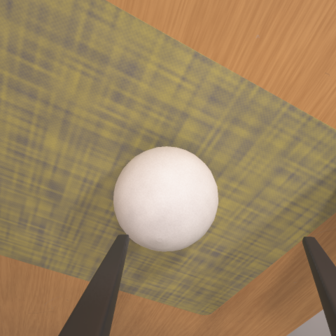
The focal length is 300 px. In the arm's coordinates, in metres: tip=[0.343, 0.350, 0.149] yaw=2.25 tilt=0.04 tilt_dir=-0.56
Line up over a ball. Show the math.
Ball: pixel (165, 199)
Spot straight below the gripper: (214, 144)
Offset right in the image ≈ -0.028 m
Offset up in the image ≈ 0.002 m
Image right, in the arm's axes = (cos(yaw), sin(yaw)) = (cos(2.25), sin(2.25)) = (-0.628, 0.778)
Image up, in the arm's axes = (-sin(yaw), cos(yaw)) = (-0.778, -0.628)
Move = offset right · image right + offset up · image up = -0.028 · (-0.628, 0.778) + 0.002 · (-0.778, -0.628) = (0.016, -0.023) m
New position = tip + move = (0.343, 0.350) + (0.016, -0.023) = (0.359, 0.327) m
Length of the move = √(0.016² + (-0.023)²) = 0.028 m
Lined up before moving (within 0.02 m)? 0.028 ≥ 0.02, so no
